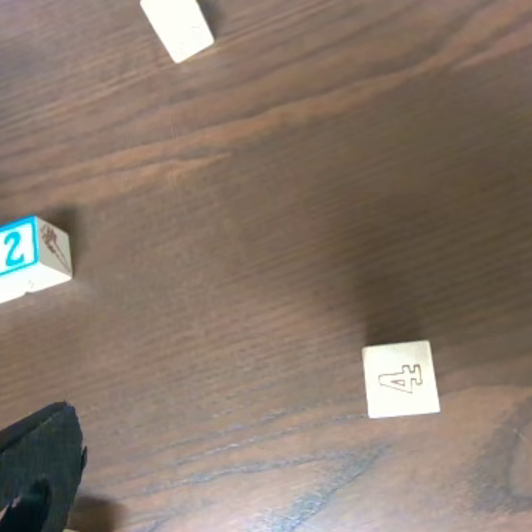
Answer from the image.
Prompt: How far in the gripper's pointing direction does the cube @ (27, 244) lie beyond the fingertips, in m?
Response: In the pointing direction, the distance still to close between the jaws and the cube @ (27, 244) is 0.164 m.

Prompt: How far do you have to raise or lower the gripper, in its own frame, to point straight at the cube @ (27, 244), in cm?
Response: The up/down offset of the cube @ (27, 244) from the tool axis, in the tool frame, is 2.6 cm down.

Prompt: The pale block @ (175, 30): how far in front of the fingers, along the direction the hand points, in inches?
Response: The pale block @ (175, 30) lies ahead of the gripper tips, along the gripper axis, by 10.1 in.

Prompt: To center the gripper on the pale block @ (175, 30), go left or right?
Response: From the hand's current position, the pale block @ (175, 30) is to the left.

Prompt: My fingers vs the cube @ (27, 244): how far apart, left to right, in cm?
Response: The lateral shift required before the jaws line up with the cube @ (27, 244) is 15.1 cm to the left.

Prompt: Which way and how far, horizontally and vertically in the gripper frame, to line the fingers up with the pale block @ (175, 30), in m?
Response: In the tool frame, pointing the fingers straight at the pale block @ (175, 30) calls for a shift of 0.084 m to the left and 0.080 m up.

